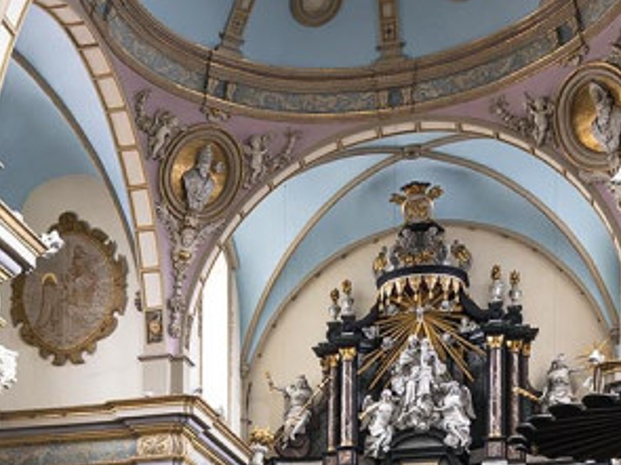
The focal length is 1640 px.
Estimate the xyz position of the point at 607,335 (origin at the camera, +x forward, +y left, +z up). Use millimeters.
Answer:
(29713, -5258, -1857)

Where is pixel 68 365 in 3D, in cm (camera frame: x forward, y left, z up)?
(2531, 377, -206)

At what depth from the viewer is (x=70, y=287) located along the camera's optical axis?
25.4 metres

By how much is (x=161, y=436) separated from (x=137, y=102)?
4.93 m

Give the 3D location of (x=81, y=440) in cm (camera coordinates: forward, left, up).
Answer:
(2459, 348, -315)

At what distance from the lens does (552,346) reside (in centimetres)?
3029

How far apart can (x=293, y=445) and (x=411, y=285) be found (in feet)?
12.5

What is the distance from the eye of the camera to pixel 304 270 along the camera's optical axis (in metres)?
31.0

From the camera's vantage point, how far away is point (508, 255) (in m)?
30.8

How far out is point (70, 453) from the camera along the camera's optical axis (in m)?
24.6

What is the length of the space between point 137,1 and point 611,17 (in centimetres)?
649

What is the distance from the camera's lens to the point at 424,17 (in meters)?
24.9

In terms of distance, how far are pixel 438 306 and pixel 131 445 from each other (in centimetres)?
722

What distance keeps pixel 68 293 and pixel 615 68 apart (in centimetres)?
884

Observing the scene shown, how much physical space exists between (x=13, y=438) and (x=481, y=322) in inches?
354

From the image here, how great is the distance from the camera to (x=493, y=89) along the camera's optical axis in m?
24.6

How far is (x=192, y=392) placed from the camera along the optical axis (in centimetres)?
2498

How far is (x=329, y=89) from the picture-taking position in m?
25.4
